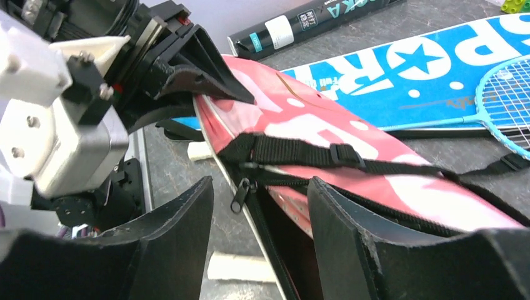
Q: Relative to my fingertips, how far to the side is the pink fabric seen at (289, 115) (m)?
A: right by 0.023 m
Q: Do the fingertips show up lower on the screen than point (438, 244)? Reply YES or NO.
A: NO
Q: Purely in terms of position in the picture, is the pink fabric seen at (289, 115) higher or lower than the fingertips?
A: higher
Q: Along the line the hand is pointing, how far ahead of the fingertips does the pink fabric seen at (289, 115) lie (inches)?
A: about 3.4 in
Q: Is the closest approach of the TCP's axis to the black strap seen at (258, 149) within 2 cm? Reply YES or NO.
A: YES
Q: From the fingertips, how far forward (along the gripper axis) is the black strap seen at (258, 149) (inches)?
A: about 1.2 in
